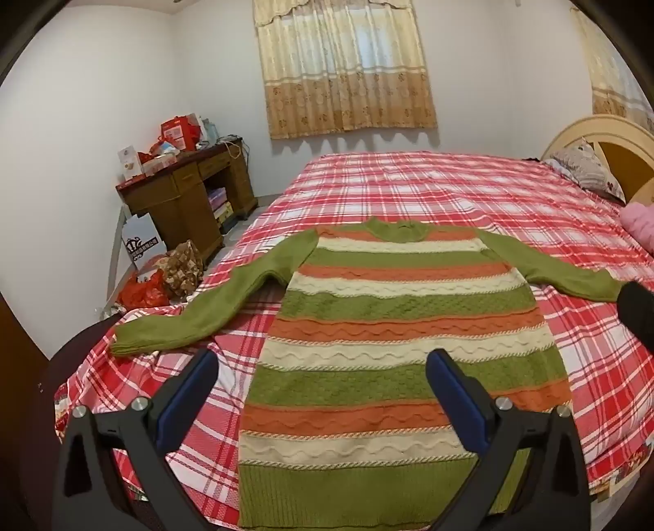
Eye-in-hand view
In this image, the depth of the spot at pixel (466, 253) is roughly 15.3 in.
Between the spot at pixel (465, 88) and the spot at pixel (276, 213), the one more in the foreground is the spot at pixel (276, 213).
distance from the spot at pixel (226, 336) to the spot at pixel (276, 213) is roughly 17.4 in
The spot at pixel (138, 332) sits 12.5 in from the camera.
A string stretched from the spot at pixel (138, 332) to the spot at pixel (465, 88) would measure 100.2 in.
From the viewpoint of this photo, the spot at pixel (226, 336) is 12.5 in away.
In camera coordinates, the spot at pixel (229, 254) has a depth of 21.2 in.
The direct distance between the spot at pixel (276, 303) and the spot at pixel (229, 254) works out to 9.8 in.
